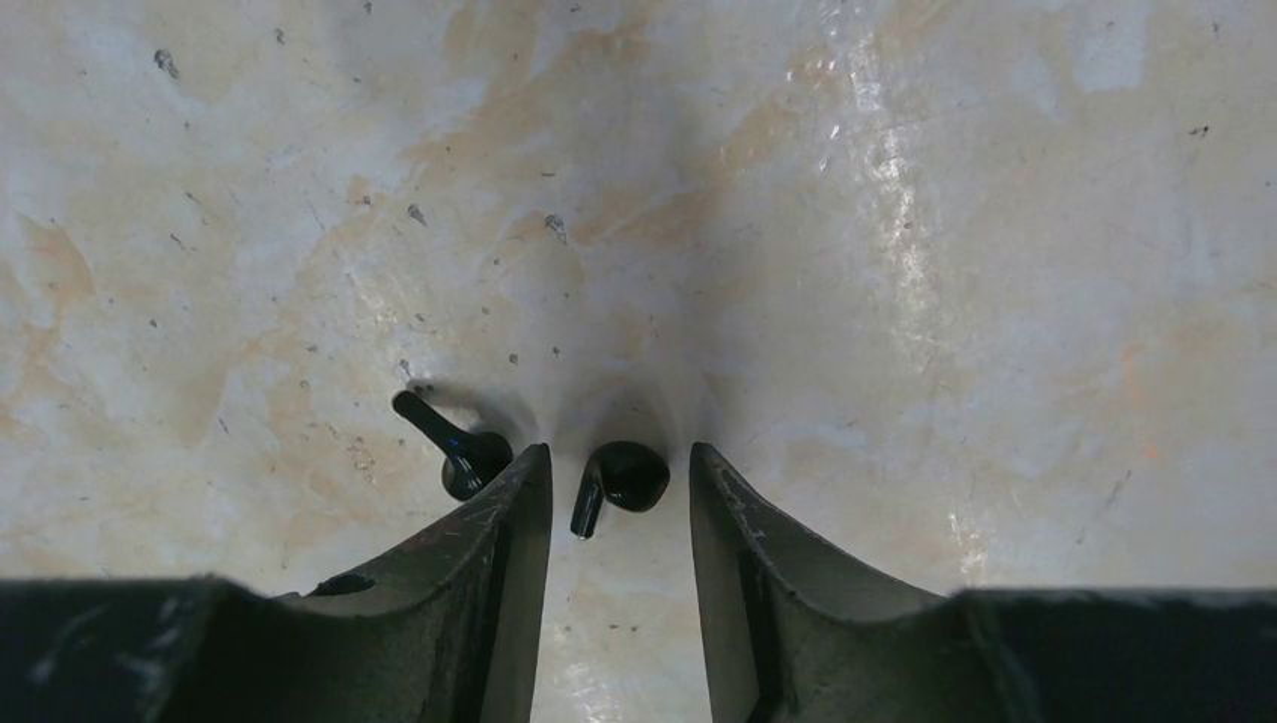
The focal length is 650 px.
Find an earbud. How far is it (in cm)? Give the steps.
Pixel: (627, 470)
Edges: (577, 500), (663, 459)
Size in pixels = √((663 − 577)² + (500 − 459)²) = 95 px
Actual size ≈ 2.3 cm
Distance from the camera = focal length × actual size / size in pixels = 650 × 2.3 / 95 = 15.7 cm
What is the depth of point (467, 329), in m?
0.146
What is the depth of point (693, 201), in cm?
13.0
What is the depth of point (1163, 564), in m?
0.152
